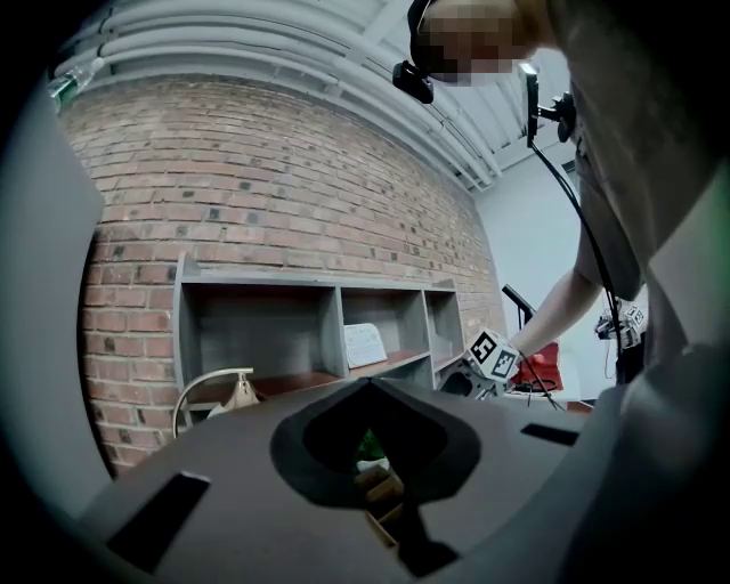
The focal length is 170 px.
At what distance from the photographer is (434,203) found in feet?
3.595

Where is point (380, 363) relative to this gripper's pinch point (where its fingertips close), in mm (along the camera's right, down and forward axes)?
(32, 144, 350)

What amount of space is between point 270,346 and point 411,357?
0.388 meters

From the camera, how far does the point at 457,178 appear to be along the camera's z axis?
1722 mm

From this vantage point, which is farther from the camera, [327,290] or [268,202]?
[268,202]

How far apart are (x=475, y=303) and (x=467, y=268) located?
0.887 feet

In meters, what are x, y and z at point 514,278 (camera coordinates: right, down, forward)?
(1.669, -0.156, 1.572)

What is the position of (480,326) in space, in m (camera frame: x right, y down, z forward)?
(0.864, 0.257, 1.144)

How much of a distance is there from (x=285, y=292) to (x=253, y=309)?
0.103m

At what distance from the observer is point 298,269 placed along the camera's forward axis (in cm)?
48.4

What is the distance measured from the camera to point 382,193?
0.783 metres

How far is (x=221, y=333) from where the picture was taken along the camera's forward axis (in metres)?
0.330

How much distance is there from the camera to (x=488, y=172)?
1497mm

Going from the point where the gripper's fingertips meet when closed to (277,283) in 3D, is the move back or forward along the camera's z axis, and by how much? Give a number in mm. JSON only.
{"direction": "forward", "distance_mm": 200}

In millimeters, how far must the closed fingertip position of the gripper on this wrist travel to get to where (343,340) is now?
268

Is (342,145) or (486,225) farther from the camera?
(486,225)

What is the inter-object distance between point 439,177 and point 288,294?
1.666m

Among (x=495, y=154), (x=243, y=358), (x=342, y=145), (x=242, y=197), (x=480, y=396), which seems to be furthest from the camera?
(x=495, y=154)

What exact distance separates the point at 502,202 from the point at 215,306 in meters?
2.650

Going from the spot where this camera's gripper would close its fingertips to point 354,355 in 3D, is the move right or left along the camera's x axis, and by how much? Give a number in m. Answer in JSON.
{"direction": "left", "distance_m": 0.039}

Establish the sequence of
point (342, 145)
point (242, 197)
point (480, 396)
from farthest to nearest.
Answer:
point (342, 145)
point (242, 197)
point (480, 396)

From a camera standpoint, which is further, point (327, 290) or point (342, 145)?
point (342, 145)

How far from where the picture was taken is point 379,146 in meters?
0.893

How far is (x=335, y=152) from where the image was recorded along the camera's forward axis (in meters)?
0.670

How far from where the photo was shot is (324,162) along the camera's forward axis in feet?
2.035

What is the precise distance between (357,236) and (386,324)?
13.63 inches

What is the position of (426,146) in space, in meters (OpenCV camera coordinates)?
(0.562, -1.372, 1.276)
